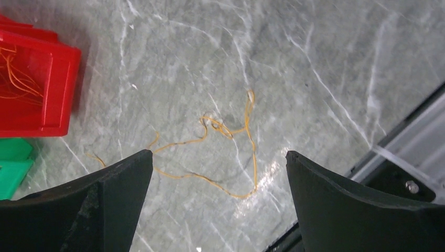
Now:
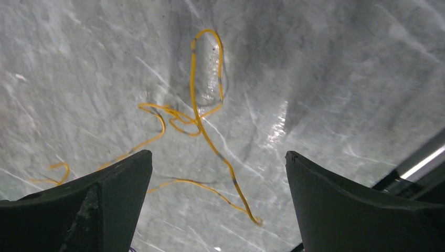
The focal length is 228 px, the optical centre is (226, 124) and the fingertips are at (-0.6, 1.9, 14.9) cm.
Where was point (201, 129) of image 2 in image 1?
[226, 141]
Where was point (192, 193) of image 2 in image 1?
[201, 188]
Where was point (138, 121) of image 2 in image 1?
[190, 128]
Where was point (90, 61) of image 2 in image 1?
[182, 89]
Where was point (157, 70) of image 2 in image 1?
[216, 103]
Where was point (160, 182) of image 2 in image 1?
[182, 175]
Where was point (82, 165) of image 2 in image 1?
[132, 151]
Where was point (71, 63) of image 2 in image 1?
[170, 87]
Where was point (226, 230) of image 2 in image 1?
[213, 229]
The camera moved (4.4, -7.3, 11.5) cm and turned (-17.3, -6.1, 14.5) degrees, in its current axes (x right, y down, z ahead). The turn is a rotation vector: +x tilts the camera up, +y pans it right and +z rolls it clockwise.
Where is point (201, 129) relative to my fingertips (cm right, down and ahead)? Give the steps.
In image 1: (226, 141)
Lens distortion: small
With the camera's turn undone = (226, 141) rotated by (17.3, 6.1, -14.5) degrees = (246, 68)
Parallax in y = 68 - 129 = -61 px
Pixels from centre = 68 - 124 = -56 px
Depth = (focal length * move down - pixels from centre * move ahead) / parallax = (228 * (-7.3) - (-56) * 11.5) / (-61) = (-1664.4 - (-644)) / (-61) = -1020.4 / (-61) = 16.7 cm
Right of the camera = (x - centre x) * depth / focal length = (201 - 226) * 16.7 / 228 = -1.8 cm
Down from the camera = (y - centre y) * depth / focal length = (129 - 124) * 16.7 / 228 = 0.4 cm
From the fingertips = (right, down, depth) - fingertips = (-1.8, 0.4, 16.7) - (-0.6, 1.9, 14.9) = (-1.2, -1.5, 1.8) cm
Is that point where the fingertips would close? no
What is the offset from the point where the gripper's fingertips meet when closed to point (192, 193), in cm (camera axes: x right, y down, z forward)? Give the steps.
In image 1: (201, 188)
Lens distortion: small
With the camera's turn undone = (201, 188) rotated by (17.3, 6.1, -14.5) degrees = (233, 119)
Parallax in y = 119 - 193 = -74 px
Pixels from centre = 119 - 124 = -5 px
Depth = (focal length * move down - pixels from centre * move ahead) / parallax = (228 * (-7.3) - (-5) * 11.5) / (-74) = (-1664.4 - (-57.5)) / (-74) = -1606.9 / (-74) = 21.7 cm
Right of the camera = (x - centre x) * depth / focal length = (192 - 226) * 21.7 / 228 = -3.2 cm
Down from the camera = (y - centre y) * depth / focal length = (193 - 124) * 21.7 / 228 = 6.6 cm
From the fingertips = (right, down, depth) - fingertips = (-3.2, 6.6, 21.7) - (-0.6, 1.9, 14.9) = (-2.6, 4.7, 6.8) cm
Is that point where the fingertips would close? no
